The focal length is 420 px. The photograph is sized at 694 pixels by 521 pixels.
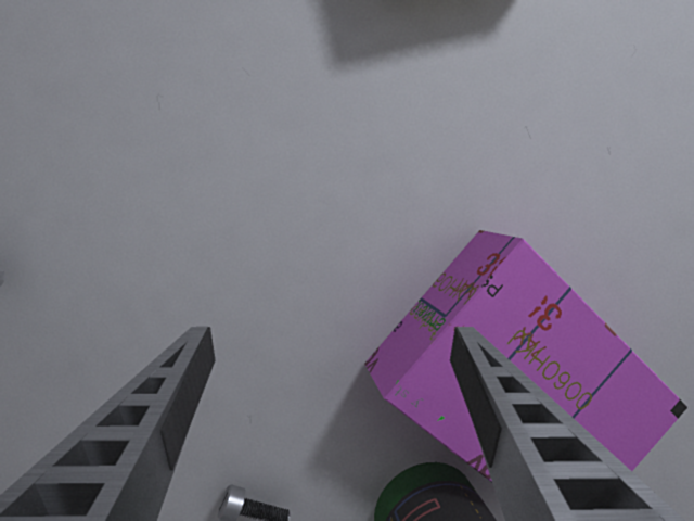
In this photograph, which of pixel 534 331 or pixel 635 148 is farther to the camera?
pixel 635 148

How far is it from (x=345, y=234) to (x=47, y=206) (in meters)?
0.125

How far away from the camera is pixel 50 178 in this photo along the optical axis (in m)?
0.172

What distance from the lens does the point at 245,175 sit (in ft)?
0.608

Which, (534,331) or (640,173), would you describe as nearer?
(534,331)

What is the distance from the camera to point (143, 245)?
0.183 meters

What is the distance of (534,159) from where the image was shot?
20.9cm

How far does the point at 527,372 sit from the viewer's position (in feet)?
0.603

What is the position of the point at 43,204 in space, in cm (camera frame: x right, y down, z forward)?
(-12.4, -2.3, 17.3)

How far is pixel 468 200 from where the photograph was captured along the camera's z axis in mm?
206

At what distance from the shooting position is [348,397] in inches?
8.34

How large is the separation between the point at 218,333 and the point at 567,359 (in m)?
0.157

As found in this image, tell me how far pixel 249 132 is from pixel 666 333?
251 mm

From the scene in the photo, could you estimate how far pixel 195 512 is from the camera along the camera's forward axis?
20.7cm

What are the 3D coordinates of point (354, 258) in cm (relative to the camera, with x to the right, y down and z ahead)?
(0.3, -0.1, 20.1)

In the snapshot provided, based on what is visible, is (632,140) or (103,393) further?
(632,140)

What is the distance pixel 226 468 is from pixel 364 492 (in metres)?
0.073
